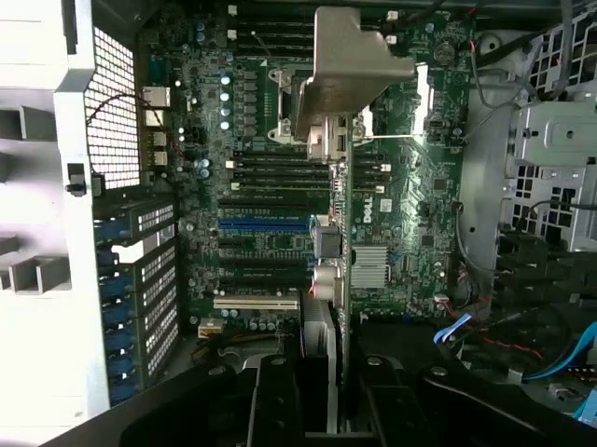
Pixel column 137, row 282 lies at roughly 27.6 centimeters from the camera.
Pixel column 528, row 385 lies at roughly 31.7 centimeters from the camera.
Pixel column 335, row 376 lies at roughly 11.6 centimeters from the camera.
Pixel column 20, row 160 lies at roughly 37.2 centimeters from the camera.
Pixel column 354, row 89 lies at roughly 9.3 centimeters from the camera.
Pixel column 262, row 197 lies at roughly 36.8 centimeters from the camera.
